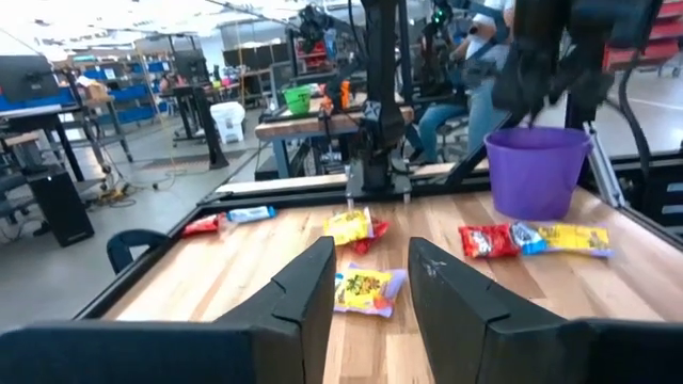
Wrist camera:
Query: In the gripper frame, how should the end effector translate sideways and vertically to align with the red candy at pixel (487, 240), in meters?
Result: 0.186 metres to the right / 0.166 metres down
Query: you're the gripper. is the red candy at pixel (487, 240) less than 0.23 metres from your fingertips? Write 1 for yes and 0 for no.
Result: 0
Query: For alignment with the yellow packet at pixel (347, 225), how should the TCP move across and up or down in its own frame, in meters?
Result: 0.006 metres to the left / 0.177 metres down
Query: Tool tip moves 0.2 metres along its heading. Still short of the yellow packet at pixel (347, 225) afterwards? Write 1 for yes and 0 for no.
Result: 1
